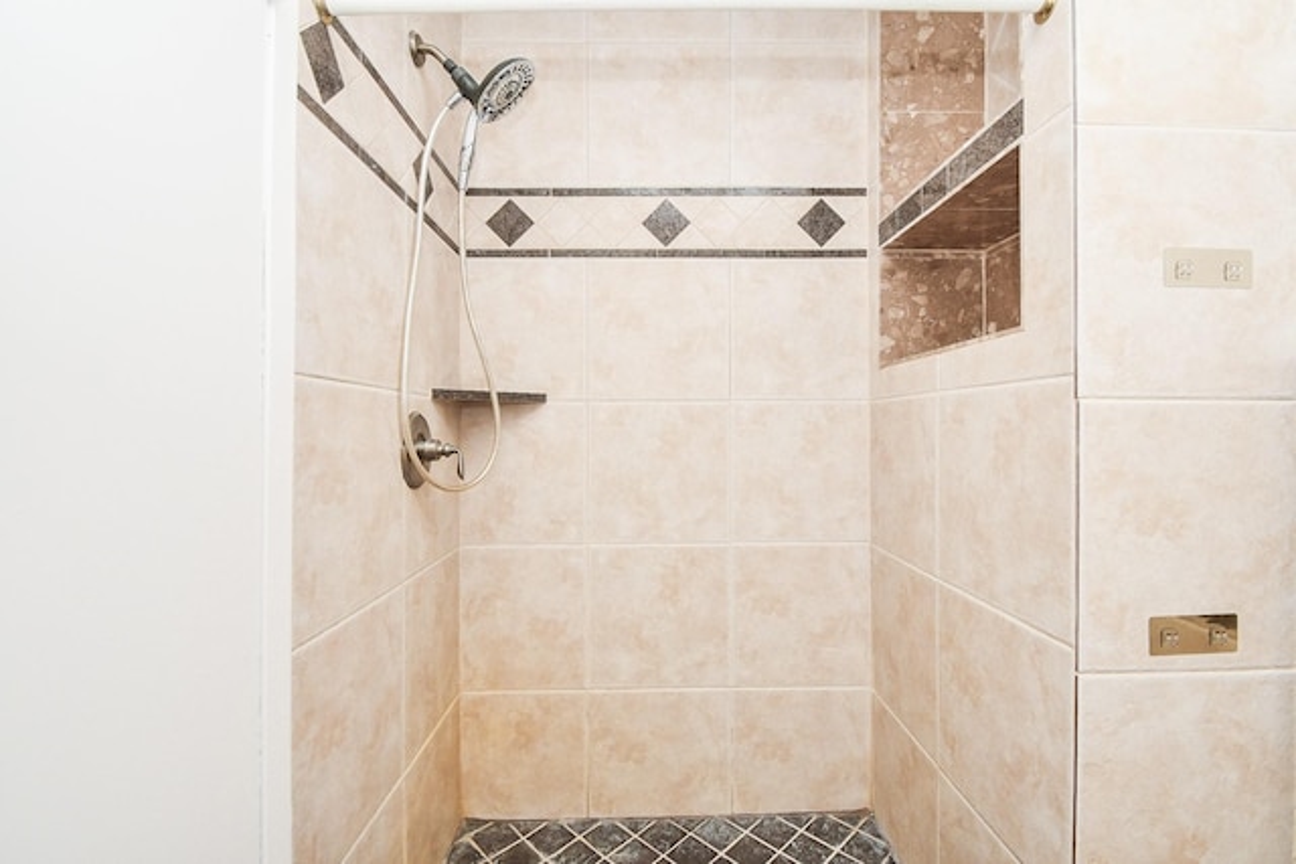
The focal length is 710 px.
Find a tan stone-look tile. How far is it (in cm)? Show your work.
Pixel: (347, 264)
Edge pixels: (312, 116), (359, 381)
Size in the image = sqrt((359 - 312)^2 + (381 - 116)^2) = 269 px
Physical size ≈ 34.2 cm
Distance from the camera = focal length * physical size / size in the image = 710 * 34.2 / 269 = 90.3 cm
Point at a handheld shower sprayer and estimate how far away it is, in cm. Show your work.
Pixel: (489, 88)
Edge pixels: (410, 51), (521, 96)
Size in the image = sqrt((521 - 410)^2 + (96 - 51)^2) = 120 px
Physical size ≈ 19.1 cm
Distance from the camera = focal length * physical size / size in the image = 710 * 19.1 / 120 = 113.0 cm
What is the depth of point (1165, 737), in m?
0.816
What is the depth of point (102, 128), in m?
0.592
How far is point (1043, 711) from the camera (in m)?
0.855
